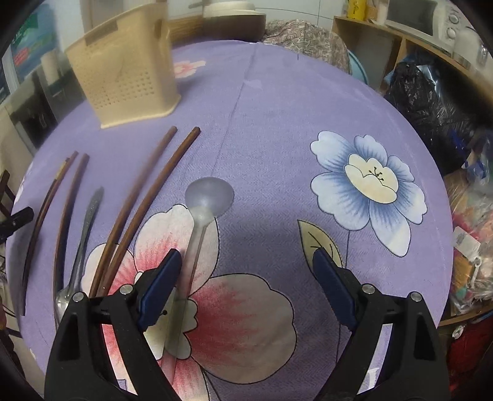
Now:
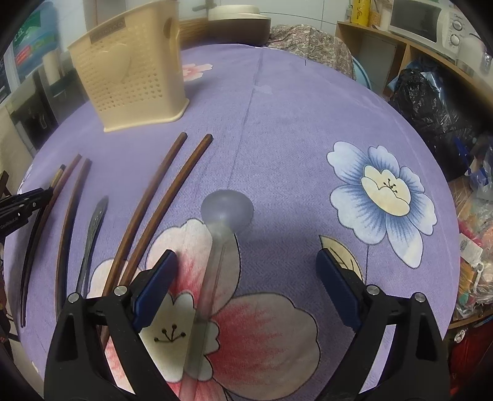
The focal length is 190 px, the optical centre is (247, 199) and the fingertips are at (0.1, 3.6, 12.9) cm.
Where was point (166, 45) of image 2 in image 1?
[156, 46]
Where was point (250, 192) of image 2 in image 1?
[232, 179]
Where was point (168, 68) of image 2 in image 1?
[158, 67]
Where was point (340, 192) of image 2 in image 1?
[322, 179]
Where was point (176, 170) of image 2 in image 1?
[165, 160]
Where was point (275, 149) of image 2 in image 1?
[259, 139]
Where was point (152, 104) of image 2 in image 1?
[145, 100]
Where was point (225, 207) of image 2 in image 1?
[207, 193]
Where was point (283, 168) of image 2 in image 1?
[265, 157]
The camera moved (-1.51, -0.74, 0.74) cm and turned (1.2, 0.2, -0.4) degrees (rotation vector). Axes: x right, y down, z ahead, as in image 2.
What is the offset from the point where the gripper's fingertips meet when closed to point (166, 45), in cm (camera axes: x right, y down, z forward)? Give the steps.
Match in image 1: (156, 46)
Lens distortion: too large to triangulate
Depth: about 13.6 cm
Right of the camera: about -8.5 cm
Down from the camera: about -16.0 cm
Offset = (right, down, depth) - fingertips = (-8.5, -16.0, 13.6) - (0.1, 3.6, 12.9) = (-8.6, -19.6, 0.7) cm
Between the fingers? no
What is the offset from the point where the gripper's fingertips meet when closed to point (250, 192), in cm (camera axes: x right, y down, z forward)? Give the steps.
Match in image 1: (232, 179)
Lens distortion: small
Without the rotation = (232, 179) rotated by (-1.2, -0.2, 0.4) degrees = (231, 183)
Disparity in x = 231 - 250 = -19 px
Pixels from centre = 231 - 247 = -16 px
Depth = (focal length * move right - pixels from centre * move ahead) / disparity = (190 * (-1.51) - (-16) * 0.74) / (-19) = (-286.9 - (-11.84)) / (-19) = -275.06 / (-19) = 14.5 cm
Right of the camera = (x - centre x) * depth / focal length = (250 - 247) * 14.5 / 190 = 0.2 cm
Down from the camera = (y - centre y) * depth / focal length = (192 - 199) * 14.5 / 190 = -0.5 cm
Offset = (right, down, depth) - fingertips = (0.2, -0.5, 14.5) - (0.1, 3.6, 12.9) = (0.1, -4.1, 1.6) cm
Between the fingers? no
